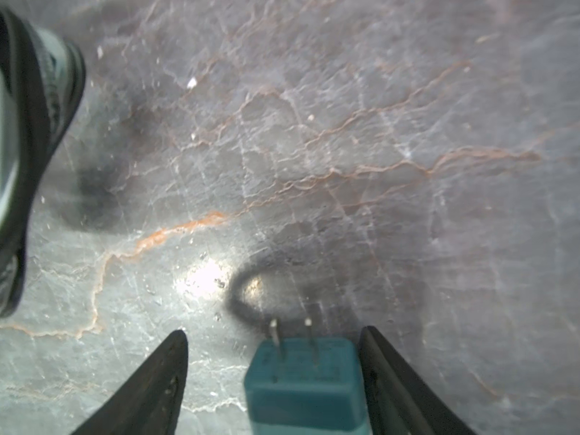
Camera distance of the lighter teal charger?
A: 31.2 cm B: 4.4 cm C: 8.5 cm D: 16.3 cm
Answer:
C: 8.5 cm
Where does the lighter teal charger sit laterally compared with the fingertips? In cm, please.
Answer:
1.1 cm to the right
